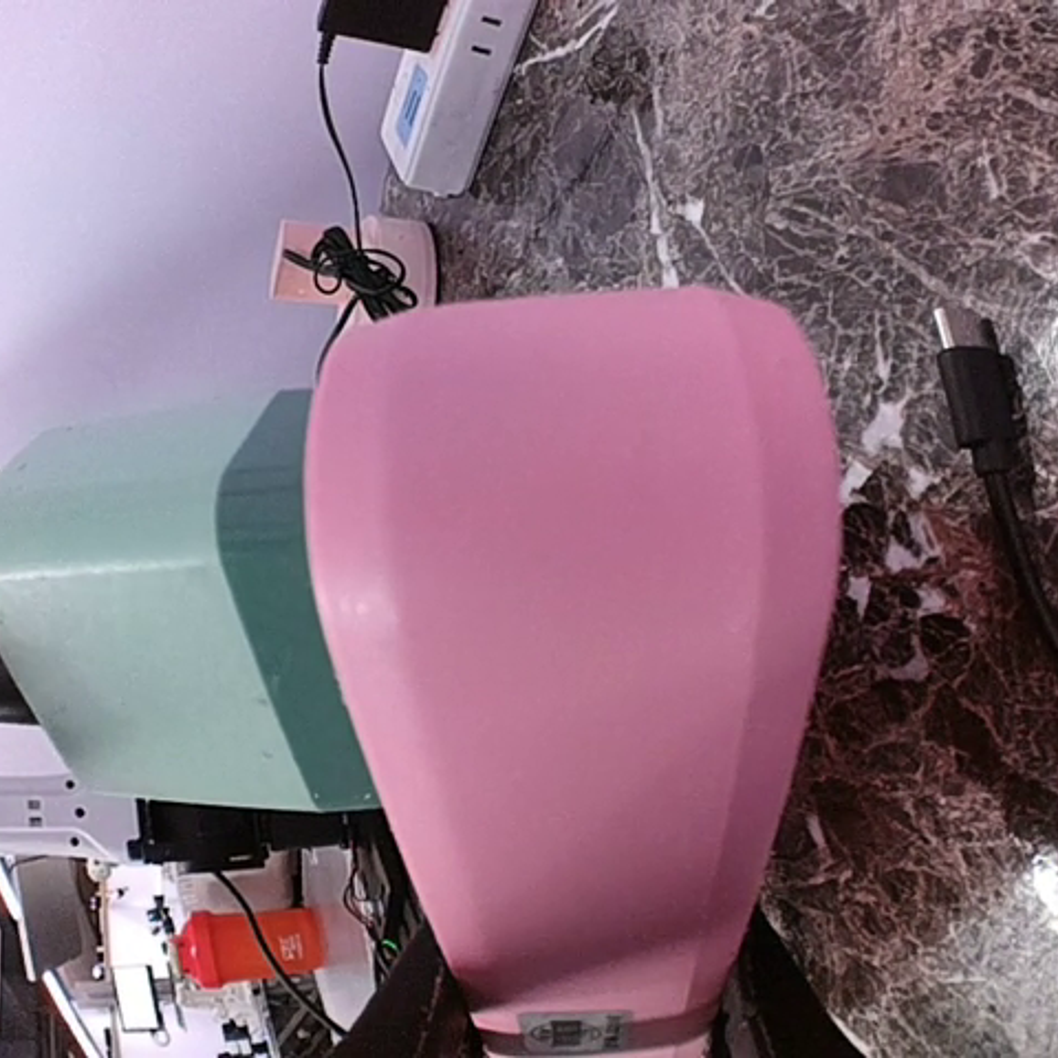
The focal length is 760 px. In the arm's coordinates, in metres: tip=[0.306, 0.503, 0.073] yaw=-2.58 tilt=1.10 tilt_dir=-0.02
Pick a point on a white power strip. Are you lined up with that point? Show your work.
White power strip: pixel (446, 98)
Spot straight below the gripper: (871, 826)
Offset right in the image ≈ -0.162 m
Offset up in the image ≈ 0.237 m
Image right, in the arm's axes = (cos(yaw), sin(yaw)) = (cos(-2.58), sin(-2.58)) = (-0.846, -0.533)
Image up, in the arm's axes = (-sin(yaw), cos(yaw)) = (0.533, -0.846)
Move = offset right * image right + offset up * image up = -0.162 * (-0.846, -0.533) + 0.237 * (0.533, -0.846) = (0.263, -0.114) m
New position = tip + move = (0.306, 0.503) + (0.263, -0.114) = (0.569, 0.389) m
Distance to move = sqrt(0.263^2 + (-0.114)^2) = 0.287 m
Lined up (within 0.02 m)? 0.287 >= 0.02, so no
